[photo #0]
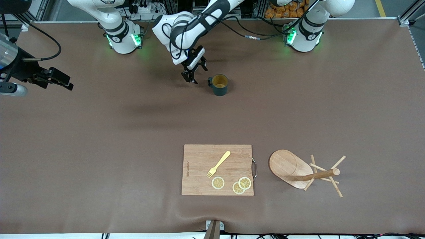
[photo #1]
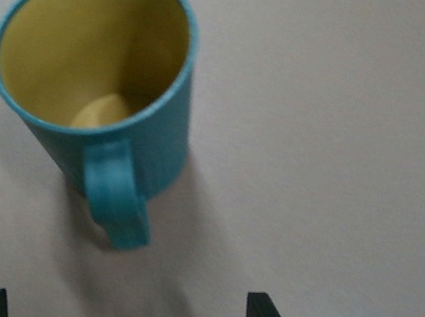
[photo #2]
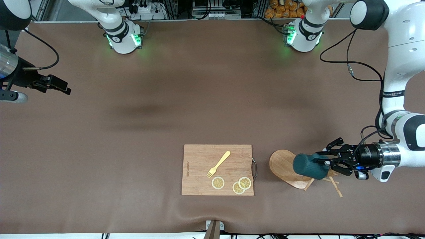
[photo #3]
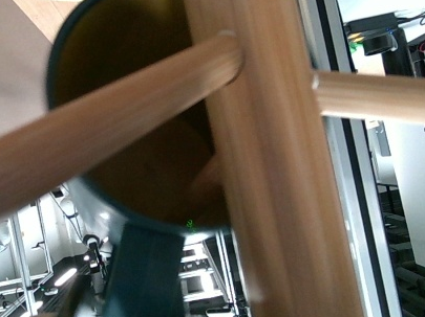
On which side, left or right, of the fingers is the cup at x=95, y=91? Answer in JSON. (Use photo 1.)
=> {"estimate": "left"}
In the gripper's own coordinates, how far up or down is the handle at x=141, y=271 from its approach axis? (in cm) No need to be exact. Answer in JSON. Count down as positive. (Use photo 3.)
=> {"down_cm": -4}
